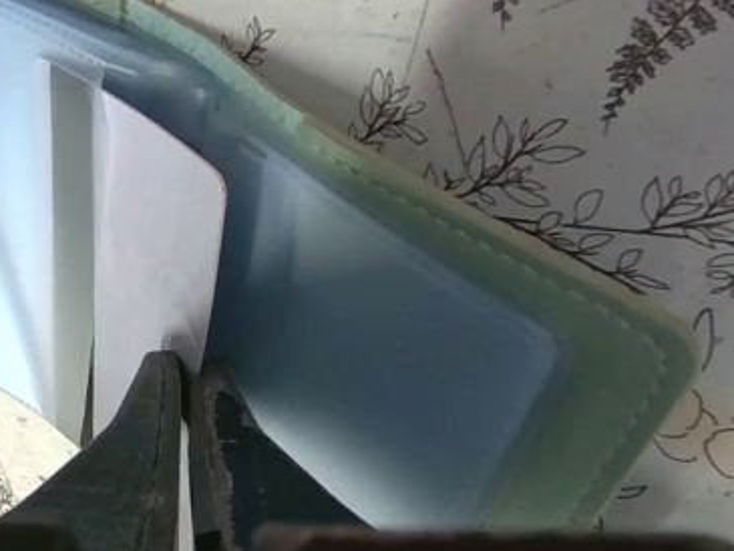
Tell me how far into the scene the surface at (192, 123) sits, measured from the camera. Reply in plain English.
Its depth is about 5.3 inches.
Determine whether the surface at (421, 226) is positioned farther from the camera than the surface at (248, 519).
yes
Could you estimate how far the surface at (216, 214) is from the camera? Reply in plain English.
That's 5.0 inches.
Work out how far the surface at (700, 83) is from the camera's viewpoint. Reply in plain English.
Close to 4.2 inches.
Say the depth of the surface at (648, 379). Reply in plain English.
Looks like 4.7 inches.
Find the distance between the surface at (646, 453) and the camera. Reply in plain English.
Somewhere near 5.1 inches.
